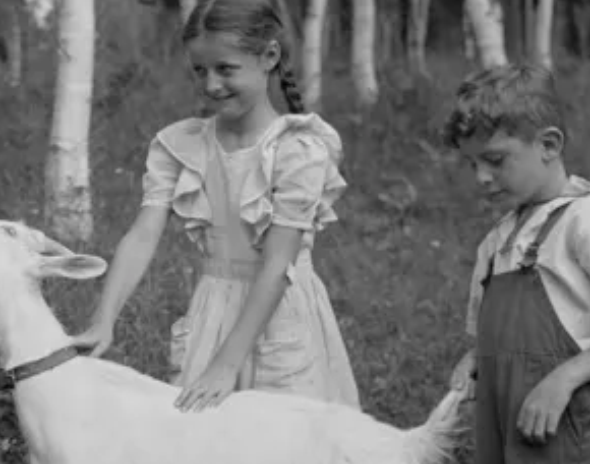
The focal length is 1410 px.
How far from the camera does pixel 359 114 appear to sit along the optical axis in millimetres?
11562

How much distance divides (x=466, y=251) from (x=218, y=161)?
4834 millimetres

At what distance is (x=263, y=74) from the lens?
13.5 feet

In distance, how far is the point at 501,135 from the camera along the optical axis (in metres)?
3.71

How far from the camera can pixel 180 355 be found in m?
4.27

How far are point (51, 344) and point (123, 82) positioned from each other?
7.41 metres

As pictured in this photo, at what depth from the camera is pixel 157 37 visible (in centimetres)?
1537

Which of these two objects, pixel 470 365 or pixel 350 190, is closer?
pixel 470 365

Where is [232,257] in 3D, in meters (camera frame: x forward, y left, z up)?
(4.22, 0.19, -0.08)

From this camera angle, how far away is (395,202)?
9551 mm

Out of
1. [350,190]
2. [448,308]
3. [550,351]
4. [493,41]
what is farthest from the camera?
[493,41]

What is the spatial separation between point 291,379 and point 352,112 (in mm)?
7770

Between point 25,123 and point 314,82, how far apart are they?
9.84 ft

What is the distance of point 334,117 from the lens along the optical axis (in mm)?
11540

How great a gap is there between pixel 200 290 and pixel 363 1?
824 cm

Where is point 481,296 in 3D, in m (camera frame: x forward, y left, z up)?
(3.97, -0.51, -0.18)

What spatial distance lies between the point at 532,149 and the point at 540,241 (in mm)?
237

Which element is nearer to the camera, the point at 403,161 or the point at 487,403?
the point at 487,403

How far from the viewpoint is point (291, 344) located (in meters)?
4.23

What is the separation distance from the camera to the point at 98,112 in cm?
1059

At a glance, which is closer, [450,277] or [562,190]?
[562,190]

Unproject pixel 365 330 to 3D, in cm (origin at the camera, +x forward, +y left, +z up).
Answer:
(707, -35, -49)

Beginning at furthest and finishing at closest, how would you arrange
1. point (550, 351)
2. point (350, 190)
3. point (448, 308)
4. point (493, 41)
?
point (493, 41), point (350, 190), point (448, 308), point (550, 351)
